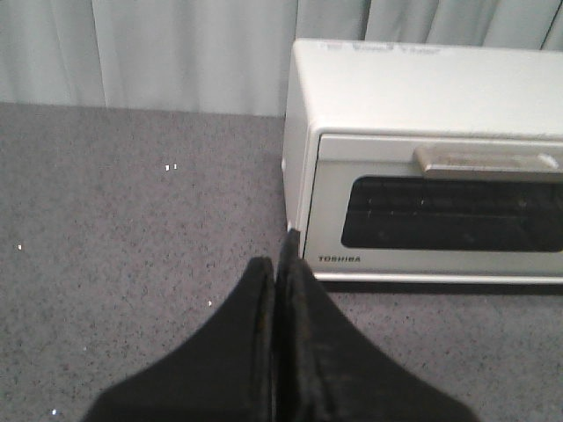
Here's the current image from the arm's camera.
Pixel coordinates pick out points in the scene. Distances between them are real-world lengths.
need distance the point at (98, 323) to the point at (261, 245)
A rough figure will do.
About 18 centimeters, straight-line.

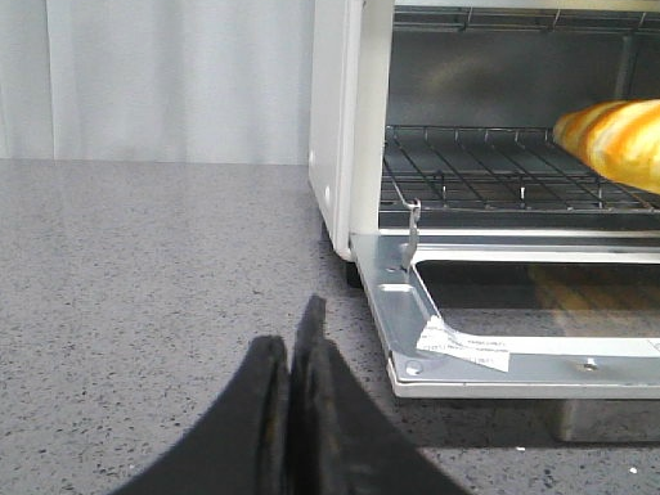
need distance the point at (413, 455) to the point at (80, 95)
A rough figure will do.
About 72 centimeters, straight-line.

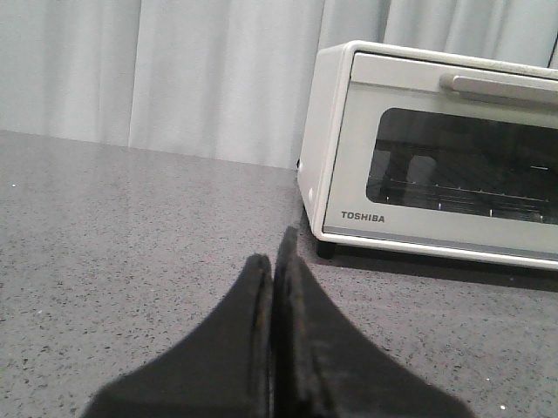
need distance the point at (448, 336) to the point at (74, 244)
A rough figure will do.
About 32 centimeters, straight-line.

